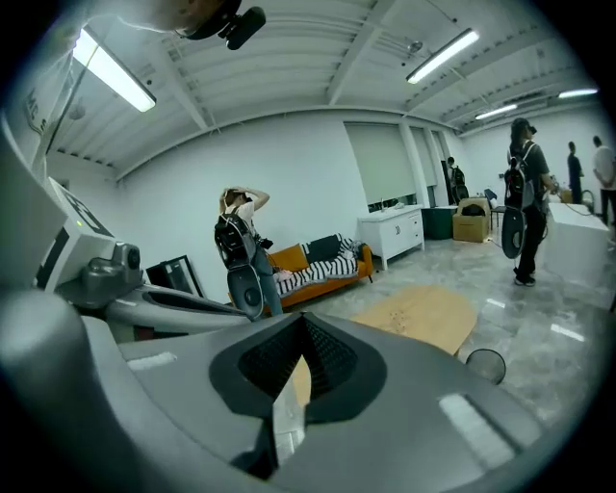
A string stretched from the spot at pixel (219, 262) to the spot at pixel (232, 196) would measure 1.21m.
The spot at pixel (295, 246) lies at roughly 2.07m from the camera.
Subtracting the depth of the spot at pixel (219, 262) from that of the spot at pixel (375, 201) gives 0.55m.
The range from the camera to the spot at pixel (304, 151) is 2.03m.
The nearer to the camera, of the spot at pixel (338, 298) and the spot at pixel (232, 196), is the spot at pixel (232, 196).
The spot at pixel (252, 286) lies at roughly 1.24m from the camera.
